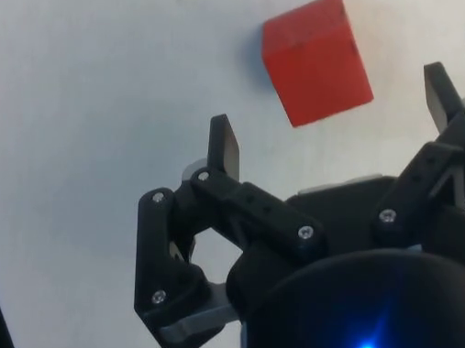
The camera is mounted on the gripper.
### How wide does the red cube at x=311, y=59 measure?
4.7 centimeters.

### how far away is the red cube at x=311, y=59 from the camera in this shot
28.9 centimeters.

